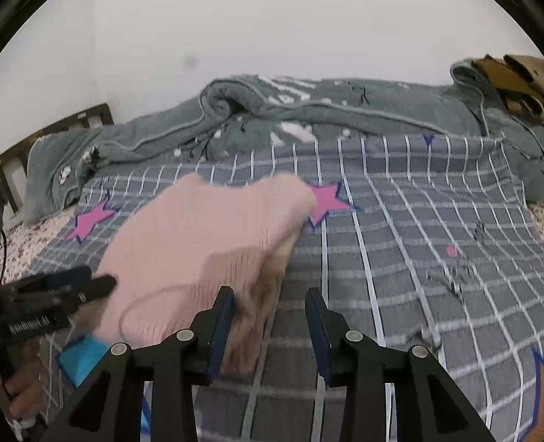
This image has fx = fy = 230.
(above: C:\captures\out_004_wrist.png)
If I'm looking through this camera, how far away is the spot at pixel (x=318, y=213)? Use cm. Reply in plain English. The camera is separated from the spot at pixel (x=318, y=213) by 30.8 cm.
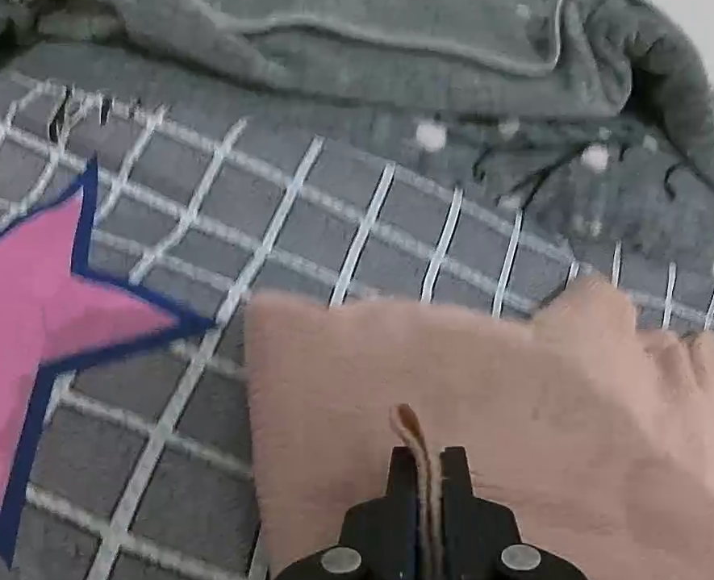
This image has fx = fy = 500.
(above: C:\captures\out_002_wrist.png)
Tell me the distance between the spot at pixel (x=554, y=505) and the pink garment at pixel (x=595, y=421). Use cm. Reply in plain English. The estimated distance from the pink garment at pixel (x=595, y=421) to the spot at pixel (x=554, y=505) is 5.4 cm.
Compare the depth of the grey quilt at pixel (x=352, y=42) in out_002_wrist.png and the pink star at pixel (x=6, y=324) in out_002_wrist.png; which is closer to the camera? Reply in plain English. From the camera's viewpoint, the closer of the grey quilt at pixel (x=352, y=42) in out_002_wrist.png and the pink star at pixel (x=6, y=324) in out_002_wrist.png is the pink star.
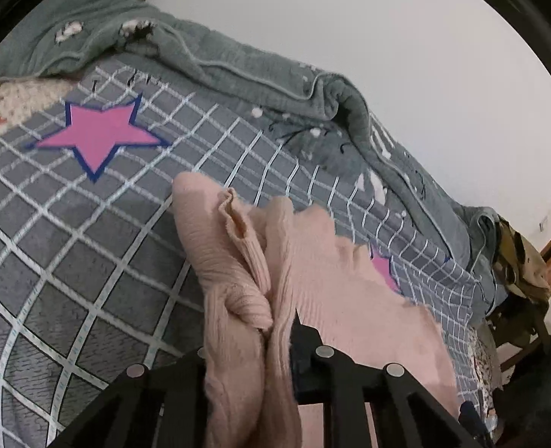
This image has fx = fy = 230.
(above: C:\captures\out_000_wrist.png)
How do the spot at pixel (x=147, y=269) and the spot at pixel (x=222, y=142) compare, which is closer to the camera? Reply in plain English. Between the spot at pixel (x=147, y=269) and the spot at pixel (x=222, y=142), the one more in the foreground is the spot at pixel (x=147, y=269).
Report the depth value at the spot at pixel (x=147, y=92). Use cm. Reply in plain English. Judging by eye, the spot at pixel (x=147, y=92) is 27.0 cm from the camera.
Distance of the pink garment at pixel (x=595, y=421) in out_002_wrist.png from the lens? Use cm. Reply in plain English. From where the picture was taken, the pink garment at pixel (x=595, y=421) in out_002_wrist.png is about 18.8 cm away.
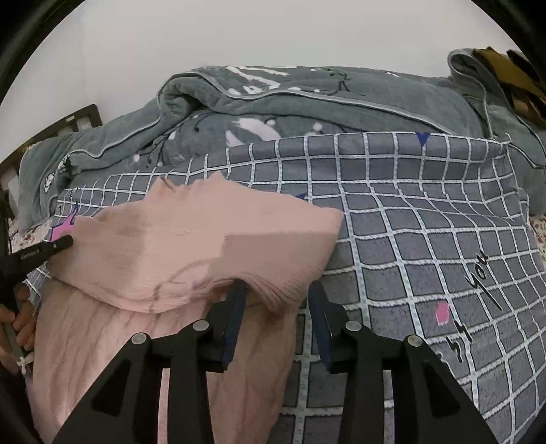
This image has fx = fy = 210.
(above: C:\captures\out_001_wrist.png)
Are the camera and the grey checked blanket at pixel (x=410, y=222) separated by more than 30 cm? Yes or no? no
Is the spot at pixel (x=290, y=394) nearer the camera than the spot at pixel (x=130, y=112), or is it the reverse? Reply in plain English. Between the spot at pixel (x=130, y=112) and the spot at pixel (x=290, y=394), the nearer to the camera turns out to be the spot at pixel (x=290, y=394).
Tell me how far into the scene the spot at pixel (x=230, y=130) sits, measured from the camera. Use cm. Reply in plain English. In camera coordinates, the spot at pixel (x=230, y=130) has a depth of 31.8 cm.
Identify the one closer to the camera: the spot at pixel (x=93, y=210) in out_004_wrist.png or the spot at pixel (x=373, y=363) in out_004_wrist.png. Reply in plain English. Checking the spot at pixel (x=93, y=210) in out_004_wrist.png against the spot at pixel (x=373, y=363) in out_004_wrist.png, the one with less depth is the spot at pixel (x=373, y=363) in out_004_wrist.png.
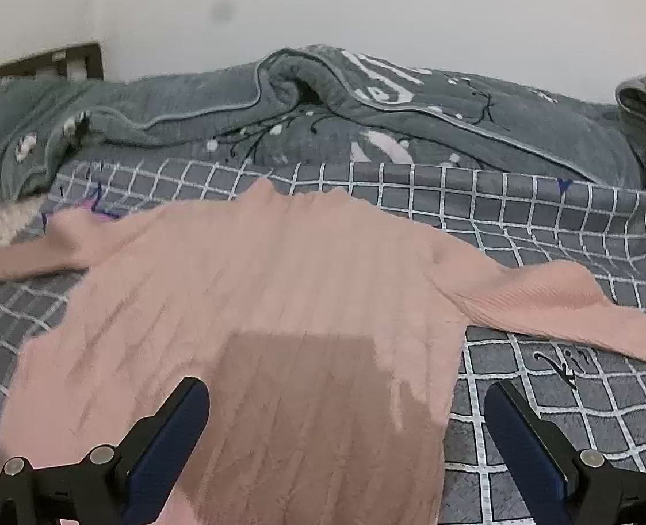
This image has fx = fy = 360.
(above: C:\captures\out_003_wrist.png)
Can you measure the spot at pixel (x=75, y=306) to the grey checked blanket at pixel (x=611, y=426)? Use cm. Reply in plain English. The spot at pixel (x=75, y=306) and the grey checked blanket at pixel (x=611, y=426) sit about 46.2 cm from each other.
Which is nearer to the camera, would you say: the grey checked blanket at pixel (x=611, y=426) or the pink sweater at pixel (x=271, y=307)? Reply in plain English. When the grey checked blanket at pixel (x=611, y=426) and the pink sweater at pixel (x=271, y=307) are compared by distance to the camera, the closer is the grey checked blanket.
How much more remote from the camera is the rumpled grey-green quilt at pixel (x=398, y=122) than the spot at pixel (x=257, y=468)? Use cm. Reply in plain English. From the camera, the rumpled grey-green quilt at pixel (x=398, y=122) is more distant than the spot at pixel (x=257, y=468) by 32.2 cm.
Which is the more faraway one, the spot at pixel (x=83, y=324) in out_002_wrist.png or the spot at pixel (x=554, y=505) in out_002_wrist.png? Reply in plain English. Checking the spot at pixel (x=83, y=324) in out_002_wrist.png against the spot at pixel (x=554, y=505) in out_002_wrist.png, the farther from the camera turns out to be the spot at pixel (x=83, y=324) in out_002_wrist.png.
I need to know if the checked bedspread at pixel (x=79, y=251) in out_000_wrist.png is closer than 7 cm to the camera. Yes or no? no
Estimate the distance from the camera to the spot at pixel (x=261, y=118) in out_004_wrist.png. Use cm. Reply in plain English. Seen from the camera, the spot at pixel (x=261, y=118) in out_004_wrist.png lies at a depth of 45.2 cm.
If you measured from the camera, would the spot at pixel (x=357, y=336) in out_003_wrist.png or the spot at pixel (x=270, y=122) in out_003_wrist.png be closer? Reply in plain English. Of the spot at pixel (x=357, y=336) in out_003_wrist.png and the spot at pixel (x=270, y=122) in out_003_wrist.png, the shallower in depth is the spot at pixel (x=357, y=336) in out_003_wrist.png.
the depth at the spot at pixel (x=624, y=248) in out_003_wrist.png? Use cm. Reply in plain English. The distance between the lens and the spot at pixel (x=624, y=248) in out_003_wrist.png is 38.7 cm.
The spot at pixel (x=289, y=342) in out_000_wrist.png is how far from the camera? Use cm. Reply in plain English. The depth of the spot at pixel (x=289, y=342) in out_000_wrist.png is 8.3 cm.
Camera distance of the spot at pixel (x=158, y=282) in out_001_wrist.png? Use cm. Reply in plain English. The depth of the spot at pixel (x=158, y=282) in out_001_wrist.png is 16.2 cm.
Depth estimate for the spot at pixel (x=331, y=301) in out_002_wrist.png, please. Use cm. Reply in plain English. The spot at pixel (x=331, y=301) in out_002_wrist.png is at a depth of 23.3 cm.
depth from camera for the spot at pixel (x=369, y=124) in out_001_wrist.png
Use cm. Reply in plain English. Looking through the camera, the spot at pixel (x=369, y=124) in out_001_wrist.png is about 26.3 cm away.
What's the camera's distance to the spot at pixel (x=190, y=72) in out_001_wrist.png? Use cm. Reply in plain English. The range from the camera to the spot at pixel (x=190, y=72) in out_001_wrist.png is 29.8 cm.
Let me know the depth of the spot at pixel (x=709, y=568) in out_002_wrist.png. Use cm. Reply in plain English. Relative to the camera, the spot at pixel (x=709, y=568) in out_002_wrist.png sits at a depth of 13.3 cm.
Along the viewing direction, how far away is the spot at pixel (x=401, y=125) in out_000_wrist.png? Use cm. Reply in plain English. From the lens, the spot at pixel (x=401, y=125) in out_000_wrist.png is about 70.3 cm away.
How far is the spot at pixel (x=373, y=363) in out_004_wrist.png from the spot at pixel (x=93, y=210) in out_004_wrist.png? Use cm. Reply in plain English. The actual distance between the spot at pixel (x=373, y=363) in out_004_wrist.png and the spot at pixel (x=93, y=210) in out_004_wrist.png is close to 58.1 cm.
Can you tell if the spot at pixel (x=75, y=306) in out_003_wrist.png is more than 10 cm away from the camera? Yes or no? yes
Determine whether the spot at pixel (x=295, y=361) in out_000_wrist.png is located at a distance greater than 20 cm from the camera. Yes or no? no
